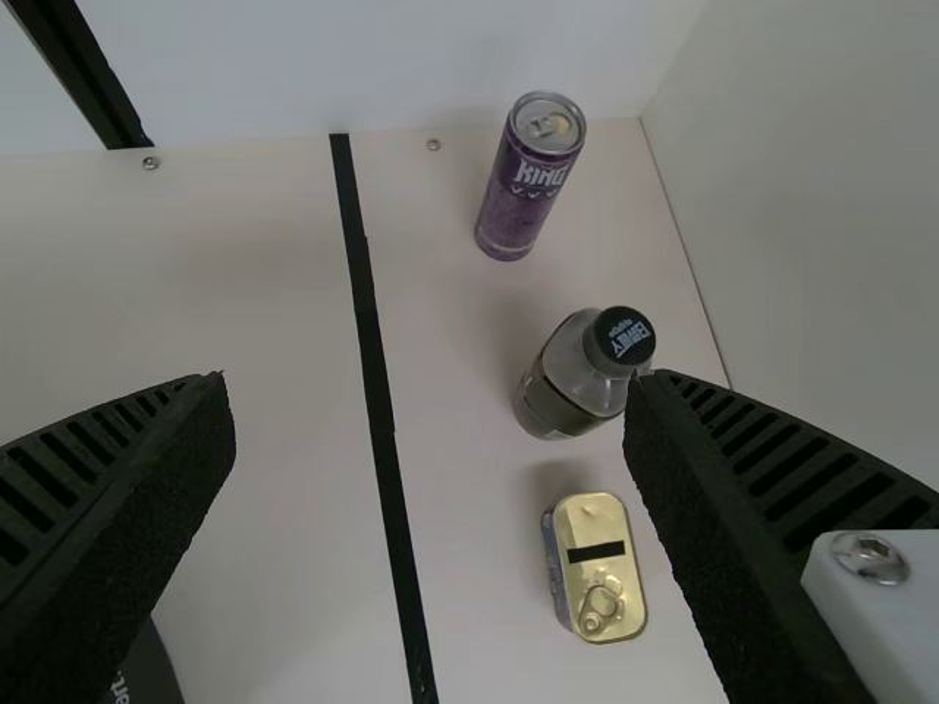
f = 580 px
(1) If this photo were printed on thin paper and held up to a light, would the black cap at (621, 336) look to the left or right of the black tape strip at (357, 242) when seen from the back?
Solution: left
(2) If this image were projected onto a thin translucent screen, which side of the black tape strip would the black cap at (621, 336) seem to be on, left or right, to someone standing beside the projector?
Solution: right
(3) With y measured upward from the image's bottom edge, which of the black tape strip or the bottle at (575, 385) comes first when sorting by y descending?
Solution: the black tape strip
